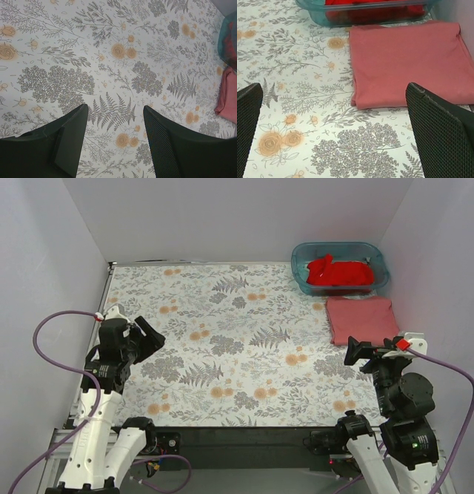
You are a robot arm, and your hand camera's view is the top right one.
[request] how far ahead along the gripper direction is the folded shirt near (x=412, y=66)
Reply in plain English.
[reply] 22.8 centimeters from the fingertips.
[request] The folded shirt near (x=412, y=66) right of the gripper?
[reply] Yes
